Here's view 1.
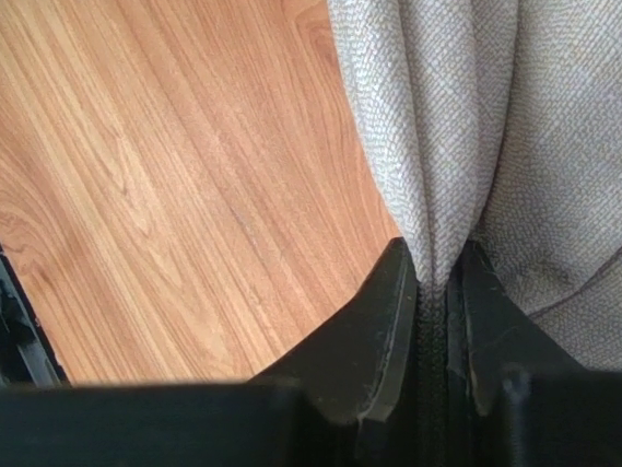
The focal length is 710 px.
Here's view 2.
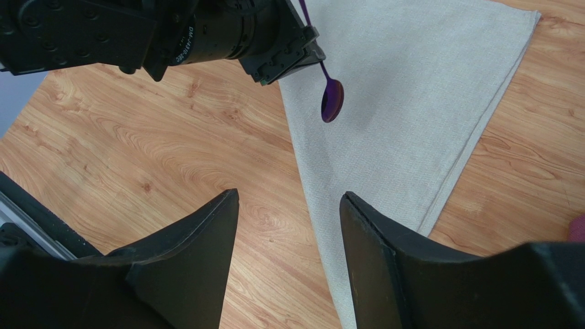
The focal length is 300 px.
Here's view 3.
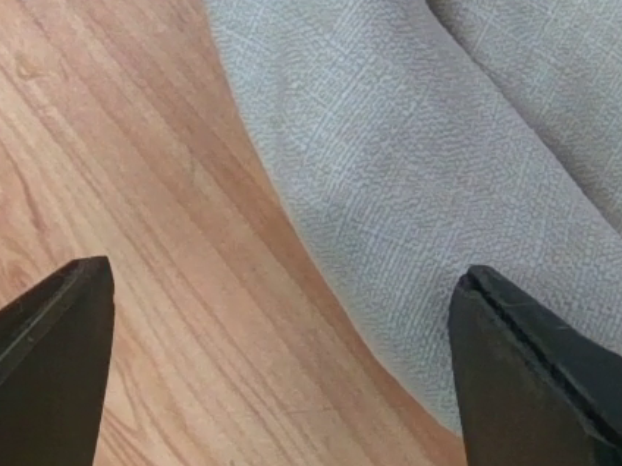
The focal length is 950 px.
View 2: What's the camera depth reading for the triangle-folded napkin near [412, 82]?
38.9 cm.
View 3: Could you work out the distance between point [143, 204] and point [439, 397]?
7.8 cm.
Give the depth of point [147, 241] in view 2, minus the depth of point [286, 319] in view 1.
-11.1 cm.
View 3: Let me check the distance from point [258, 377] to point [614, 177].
8.7 cm.
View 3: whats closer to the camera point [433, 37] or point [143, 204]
Point [433, 37].
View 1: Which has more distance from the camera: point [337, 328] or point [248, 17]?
Point [248, 17].
